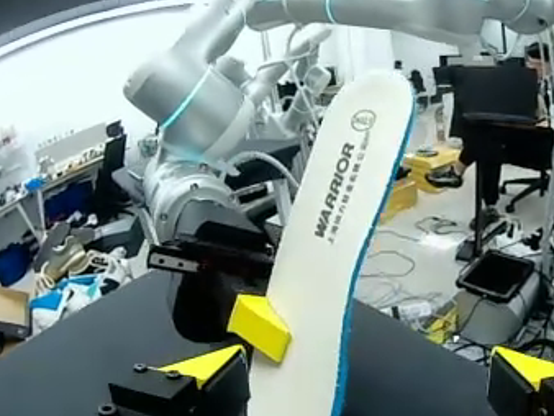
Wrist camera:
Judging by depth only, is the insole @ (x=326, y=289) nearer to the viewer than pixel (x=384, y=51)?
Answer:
yes
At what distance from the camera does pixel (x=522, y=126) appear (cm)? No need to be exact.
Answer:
roughly 117 centimeters
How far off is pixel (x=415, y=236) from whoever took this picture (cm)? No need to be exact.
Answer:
roughly 201 centimeters
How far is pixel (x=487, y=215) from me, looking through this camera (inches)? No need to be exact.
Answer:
roughly 71 inches
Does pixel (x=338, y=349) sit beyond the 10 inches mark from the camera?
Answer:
no
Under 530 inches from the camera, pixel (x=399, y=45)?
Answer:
yes
